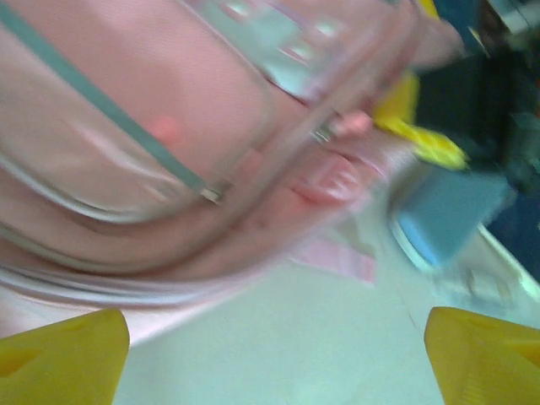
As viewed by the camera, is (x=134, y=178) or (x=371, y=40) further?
(x=371, y=40)

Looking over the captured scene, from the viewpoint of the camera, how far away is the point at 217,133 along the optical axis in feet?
0.673

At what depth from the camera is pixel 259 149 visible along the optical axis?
0.211m

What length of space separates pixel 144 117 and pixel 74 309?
0.360ft

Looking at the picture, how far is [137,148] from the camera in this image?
0.186m

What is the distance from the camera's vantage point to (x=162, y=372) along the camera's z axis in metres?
0.221

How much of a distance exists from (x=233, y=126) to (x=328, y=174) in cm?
6.7

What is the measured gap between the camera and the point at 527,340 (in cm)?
7.0

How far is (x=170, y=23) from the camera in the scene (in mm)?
218

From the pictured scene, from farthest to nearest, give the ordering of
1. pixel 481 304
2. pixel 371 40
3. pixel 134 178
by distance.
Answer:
pixel 481 304 > pixel 371 40 > pixel 134 178

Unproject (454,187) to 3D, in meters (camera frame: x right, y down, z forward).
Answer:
(0.188, -0.015, 0.336)

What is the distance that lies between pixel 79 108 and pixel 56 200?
52mm

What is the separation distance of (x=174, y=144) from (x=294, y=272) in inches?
5.77

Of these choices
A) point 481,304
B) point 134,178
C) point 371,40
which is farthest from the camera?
point 481,304

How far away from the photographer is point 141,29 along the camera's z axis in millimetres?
211

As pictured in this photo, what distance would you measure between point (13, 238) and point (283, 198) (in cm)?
14.1

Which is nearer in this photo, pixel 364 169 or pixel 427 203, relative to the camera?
pixel 364 169

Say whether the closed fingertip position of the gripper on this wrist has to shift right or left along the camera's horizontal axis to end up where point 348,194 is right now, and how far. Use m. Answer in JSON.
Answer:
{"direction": "right", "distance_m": 0.044}

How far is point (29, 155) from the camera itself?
0.166 meters

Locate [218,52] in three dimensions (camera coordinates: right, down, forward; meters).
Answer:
(-0.035, -0.100, 0.221)

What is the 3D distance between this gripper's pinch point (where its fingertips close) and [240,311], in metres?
0.168

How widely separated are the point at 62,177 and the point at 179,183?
0.059m

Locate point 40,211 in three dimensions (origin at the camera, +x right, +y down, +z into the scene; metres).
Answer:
(-0.116, 0.005, 0.166)

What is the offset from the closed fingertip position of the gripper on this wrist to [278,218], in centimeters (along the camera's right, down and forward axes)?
(0.3, -2.5, 10.3)

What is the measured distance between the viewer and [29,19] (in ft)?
0.620

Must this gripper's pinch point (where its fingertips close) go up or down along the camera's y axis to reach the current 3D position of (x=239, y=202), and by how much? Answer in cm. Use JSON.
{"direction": "up", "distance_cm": 3.4}

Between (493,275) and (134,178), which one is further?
(493,275)
